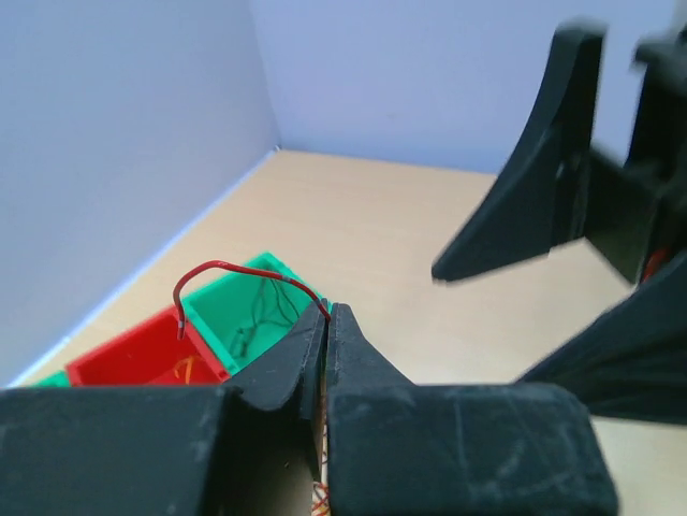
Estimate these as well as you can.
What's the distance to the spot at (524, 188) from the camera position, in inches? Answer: 7.3 in
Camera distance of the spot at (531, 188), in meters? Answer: 0.185 m
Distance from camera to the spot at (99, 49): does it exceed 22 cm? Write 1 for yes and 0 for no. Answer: 1
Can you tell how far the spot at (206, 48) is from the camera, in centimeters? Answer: 66.9 cm
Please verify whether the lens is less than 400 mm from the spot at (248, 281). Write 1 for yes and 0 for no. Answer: 0
